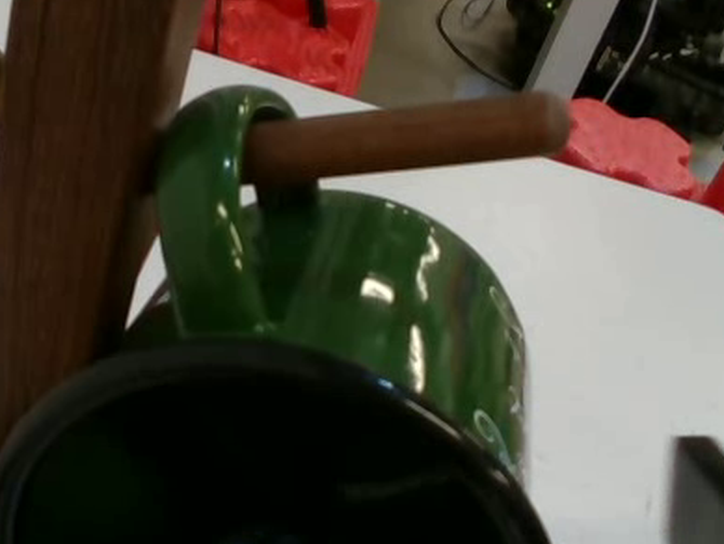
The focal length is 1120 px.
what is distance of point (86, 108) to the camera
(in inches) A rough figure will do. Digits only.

6

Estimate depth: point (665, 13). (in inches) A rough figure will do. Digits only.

82

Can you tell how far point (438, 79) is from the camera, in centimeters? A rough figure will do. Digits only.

215

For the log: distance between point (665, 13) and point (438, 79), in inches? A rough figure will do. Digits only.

17

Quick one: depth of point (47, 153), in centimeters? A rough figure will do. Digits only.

17

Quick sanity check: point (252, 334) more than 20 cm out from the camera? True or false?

false

